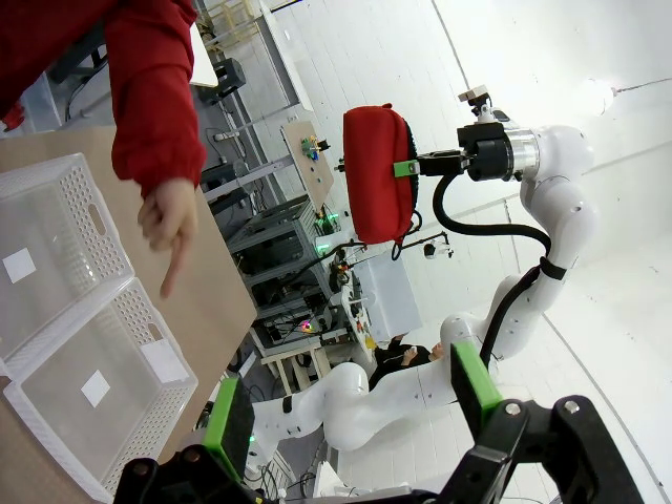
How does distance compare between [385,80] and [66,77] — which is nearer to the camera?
[66,77]

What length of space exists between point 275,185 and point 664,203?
4.772 metres

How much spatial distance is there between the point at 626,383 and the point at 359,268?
2392 mm

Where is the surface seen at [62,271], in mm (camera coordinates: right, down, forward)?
(-407, 19, 461)

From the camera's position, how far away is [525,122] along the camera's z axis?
3.509 meters

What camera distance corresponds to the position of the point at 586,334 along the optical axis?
3.004 m

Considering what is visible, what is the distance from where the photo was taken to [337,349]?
3.013 meters

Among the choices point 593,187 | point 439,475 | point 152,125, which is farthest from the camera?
point 593,187

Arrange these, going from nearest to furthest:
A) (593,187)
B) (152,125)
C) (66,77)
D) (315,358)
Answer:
(152,125), (66,77), (315,358), (593,187)

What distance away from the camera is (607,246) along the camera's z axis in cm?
381.9

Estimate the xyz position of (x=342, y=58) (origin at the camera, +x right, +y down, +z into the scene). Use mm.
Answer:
(53, -2060, 3561)

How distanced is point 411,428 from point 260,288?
1.718 metres

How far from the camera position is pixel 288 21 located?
3467 mm

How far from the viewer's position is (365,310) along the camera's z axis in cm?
301.3

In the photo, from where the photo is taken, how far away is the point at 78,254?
0.502 metres

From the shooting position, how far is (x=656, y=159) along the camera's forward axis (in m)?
3.299

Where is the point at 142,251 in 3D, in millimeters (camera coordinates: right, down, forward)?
(-378, -14, 673)

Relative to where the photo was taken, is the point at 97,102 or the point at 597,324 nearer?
the point at 97,102

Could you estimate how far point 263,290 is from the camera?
9.807 feet

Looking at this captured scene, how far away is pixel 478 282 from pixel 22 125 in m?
4.371

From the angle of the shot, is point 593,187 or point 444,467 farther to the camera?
point 593,187

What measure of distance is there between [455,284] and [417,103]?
2.059 m

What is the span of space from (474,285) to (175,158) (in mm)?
4232
